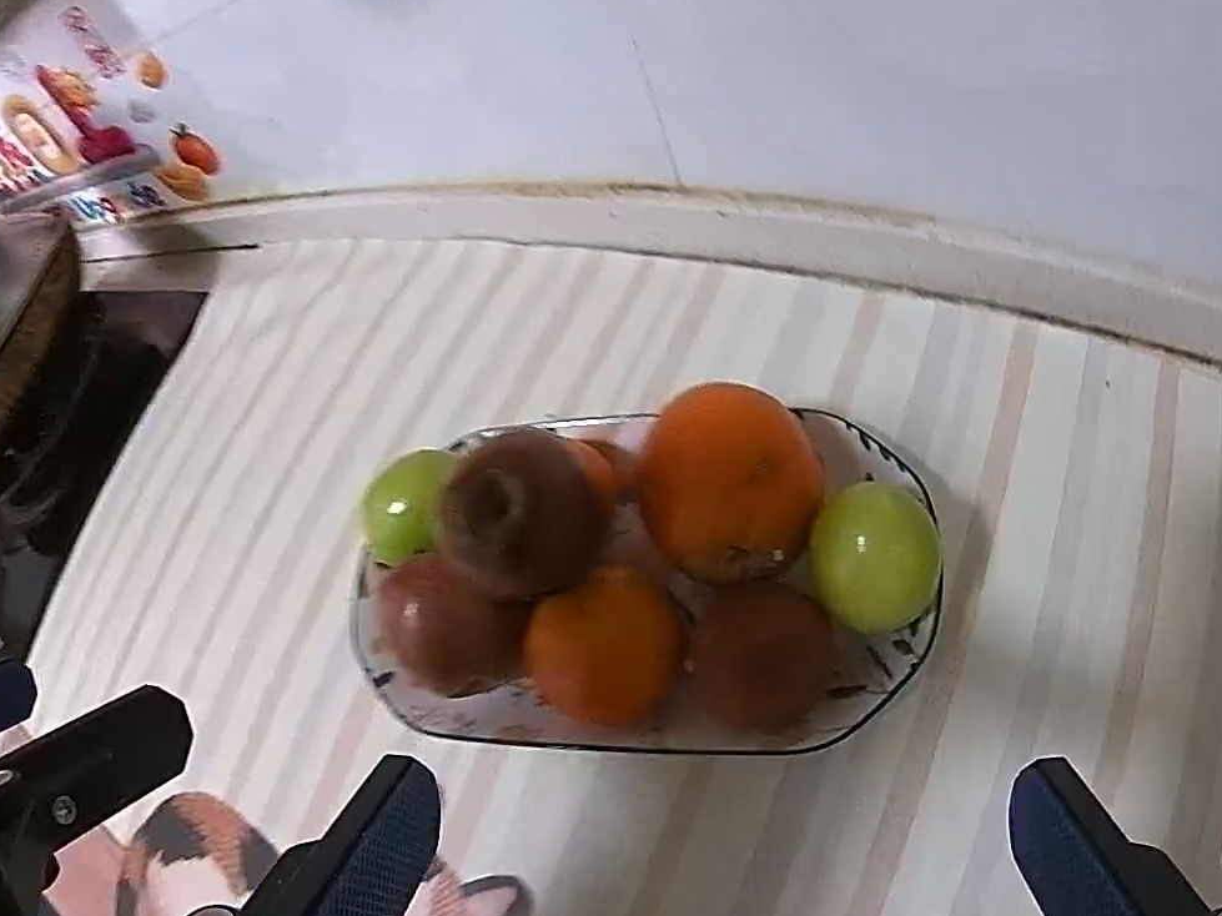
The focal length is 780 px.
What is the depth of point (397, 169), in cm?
45.9
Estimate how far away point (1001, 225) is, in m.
0.352
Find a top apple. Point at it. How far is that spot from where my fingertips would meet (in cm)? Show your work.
Where the fingertips would meet: at (727, 766), depth ~ 12.9 cm
Top apple: at (521, 517), depth ~ 26.5 cm
Ahead = object depth - fingertip depth = 26.5 - 12.9 = 13.6 cm
Right of the fingertips ~ -7.1 cm
Down from the fingertips ~ -4.9 cm
Total distance = sqrt(ahead**2 + right**2 + down**2) = sqrt(13.6**2 + (-7.1)**2 + (-4.9)**2) = 16.1 cm
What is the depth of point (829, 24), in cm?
27.8
